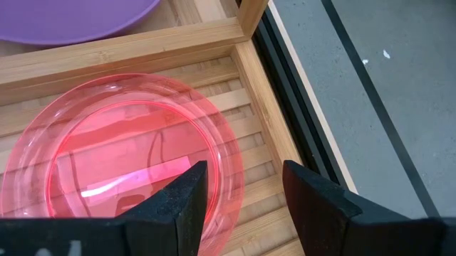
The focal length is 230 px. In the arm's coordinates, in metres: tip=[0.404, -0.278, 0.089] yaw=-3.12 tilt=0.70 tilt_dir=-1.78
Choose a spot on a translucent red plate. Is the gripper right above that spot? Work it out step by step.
Translucent red plate: pixel (113, 148)
Spot straight below the gripper: (221, 183)
Error right in the image: about -0.084 m
Error up in the image: about 0.023 m
Image right, in the arm's axes = (cos(yaw), sin(yaw)) = (cos(-3.12), sin(-3.12)) = (-1.000, -0.022)
Image up, in the arm's axes = (-sin(yaw), cos(yaw)) = (0.022, -1.000)
Move = error right * image right + error up * image up = -0.084 * (-1.000, -0.022) + 0.023 * (0.022, -1.000) = (0.085, -0.021) m
Target = tip + move = (0.404, -0.278) + (0.085, -0.021) = (0.489, -0.299) m
Length of the move = sqrt(0.085^2 + (-0.021)^2) = 0.088 m
Lined up (within 0.02 m)? 0.088 >= 0.02, so no
